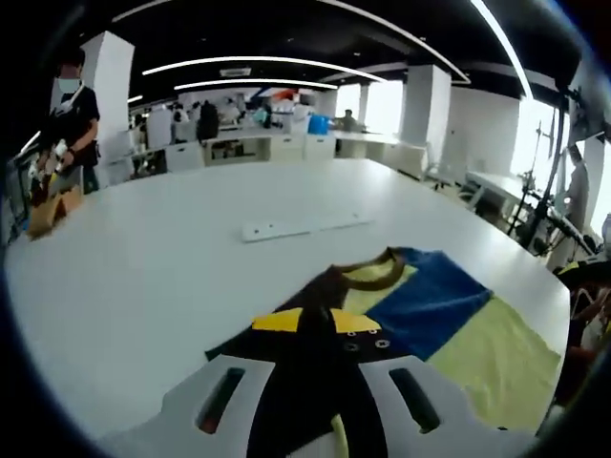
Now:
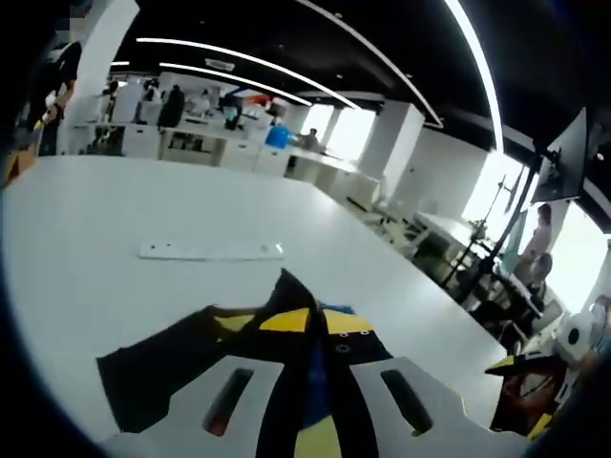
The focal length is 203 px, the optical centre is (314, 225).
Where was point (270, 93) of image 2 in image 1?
[294, 85]
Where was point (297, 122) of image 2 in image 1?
[329, 107]
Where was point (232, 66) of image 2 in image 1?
[248, 70]
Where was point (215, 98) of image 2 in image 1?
[241, 104]
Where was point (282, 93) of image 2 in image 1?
[305, 84]
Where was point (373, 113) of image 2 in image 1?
[400, 82]
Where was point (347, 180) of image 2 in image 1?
[395, 153]
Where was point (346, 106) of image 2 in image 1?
[371, 81]
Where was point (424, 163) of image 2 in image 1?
[462, 122]
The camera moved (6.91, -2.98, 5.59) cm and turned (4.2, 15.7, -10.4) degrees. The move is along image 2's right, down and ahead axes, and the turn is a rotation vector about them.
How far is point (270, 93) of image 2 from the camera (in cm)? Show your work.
Same point in image 1: (294, 85)
Lens distortion: too large to triangulate
Depth ≈ 550.4 cm
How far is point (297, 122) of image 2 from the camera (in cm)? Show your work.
Same point in image 1: (329, 107)
Lens distortion: too large to triangulate
Depth ≈ 610.3 cm
